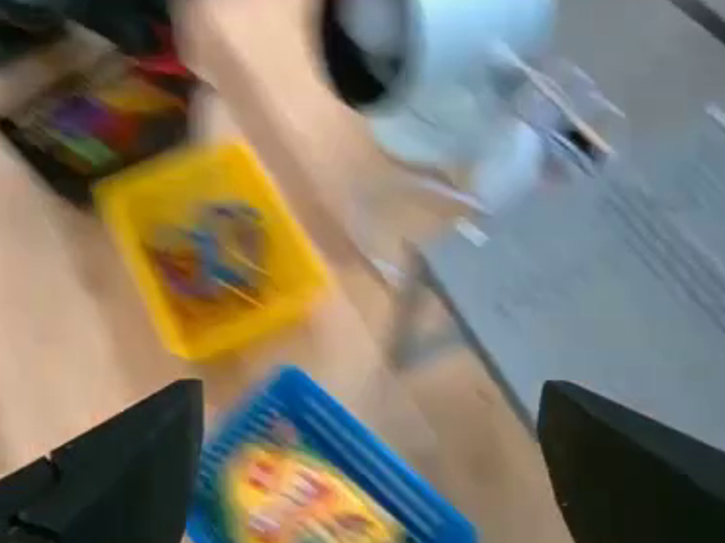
What is the depth value of the yellow basket @ x=151, y=197?
Answer: The yellow basket @ x=151, y=197 sits about 0.489m away.
Give me the width of the yellow basket @ x=151, y=197, please.
Answer: About 0.117m across.
what depth is the blue basket @ x=292, y=398 at
Answer: Roughly 0.409m.
